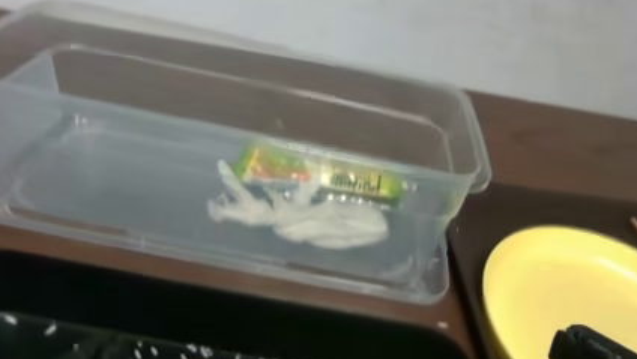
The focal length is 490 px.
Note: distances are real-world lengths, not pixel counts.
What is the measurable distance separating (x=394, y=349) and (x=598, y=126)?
1.597ft

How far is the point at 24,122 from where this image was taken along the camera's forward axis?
0.900ft

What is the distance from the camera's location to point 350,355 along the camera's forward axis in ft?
0.860

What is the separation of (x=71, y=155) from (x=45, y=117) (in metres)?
0.027

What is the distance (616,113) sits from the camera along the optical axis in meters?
0.630

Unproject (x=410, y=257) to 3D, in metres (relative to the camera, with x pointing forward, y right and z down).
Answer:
(0.314, 0.060, 0.051)

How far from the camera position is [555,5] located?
554 millimetres

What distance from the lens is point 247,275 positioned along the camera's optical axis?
1.025 feet

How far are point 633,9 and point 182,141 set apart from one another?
0.558m

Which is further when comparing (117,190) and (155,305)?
(117,190)

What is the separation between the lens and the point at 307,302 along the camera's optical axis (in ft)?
0.998

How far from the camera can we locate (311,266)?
1.053 feet

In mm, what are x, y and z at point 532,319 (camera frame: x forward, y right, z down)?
(317, 142, 93)

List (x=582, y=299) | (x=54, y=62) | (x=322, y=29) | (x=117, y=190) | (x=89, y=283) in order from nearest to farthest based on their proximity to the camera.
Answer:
(x=89, y=283) → (x=117, y=190) → (x=582, y=299) → (x=54, y=62) → (x=322, y=29)

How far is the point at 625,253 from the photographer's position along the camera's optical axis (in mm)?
364

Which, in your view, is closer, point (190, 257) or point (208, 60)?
point (190, 257)

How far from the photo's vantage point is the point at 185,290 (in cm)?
25.2

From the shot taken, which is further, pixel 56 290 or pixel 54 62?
pixel 54 62

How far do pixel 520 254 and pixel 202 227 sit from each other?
8.94 inches

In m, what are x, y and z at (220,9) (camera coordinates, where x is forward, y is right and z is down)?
(0.566, -0.112, -0.195)

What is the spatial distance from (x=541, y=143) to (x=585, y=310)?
250mm

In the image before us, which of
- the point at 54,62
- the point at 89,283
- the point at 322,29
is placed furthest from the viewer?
the point at 322,29

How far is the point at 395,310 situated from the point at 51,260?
19.7 centimetres
